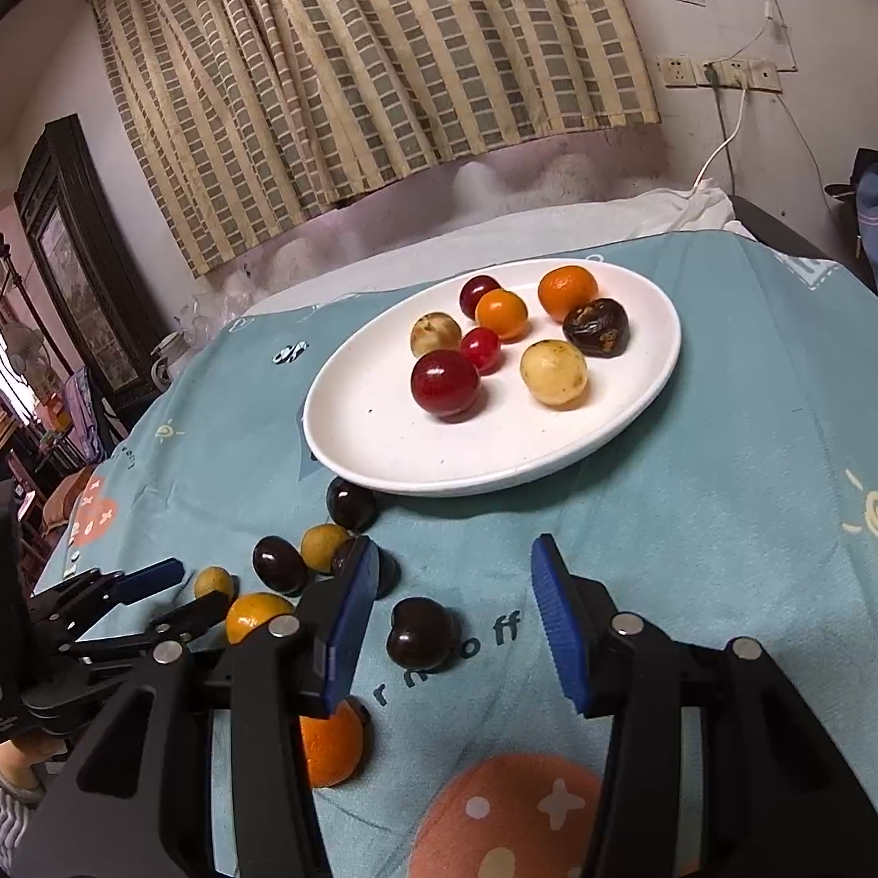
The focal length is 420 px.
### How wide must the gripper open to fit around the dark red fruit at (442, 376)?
0.042 m

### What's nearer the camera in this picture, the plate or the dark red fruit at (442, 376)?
the dark red fruit

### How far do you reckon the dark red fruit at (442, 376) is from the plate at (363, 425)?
0.077 m

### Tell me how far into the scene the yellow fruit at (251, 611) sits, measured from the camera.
0.164 m

